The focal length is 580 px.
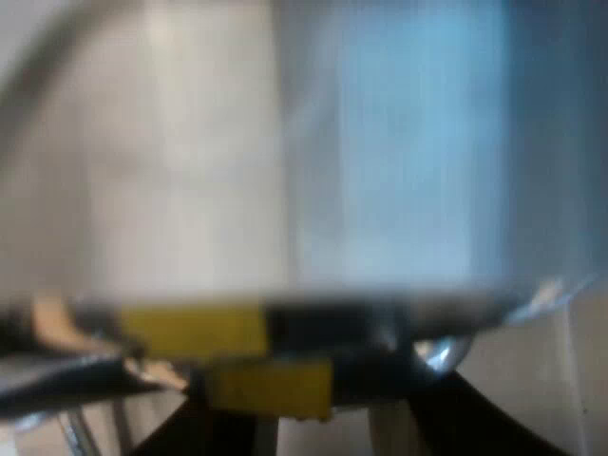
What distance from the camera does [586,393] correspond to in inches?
6.53

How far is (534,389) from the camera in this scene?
16.8cm

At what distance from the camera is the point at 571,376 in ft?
0.542

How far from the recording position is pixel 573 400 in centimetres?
16.7
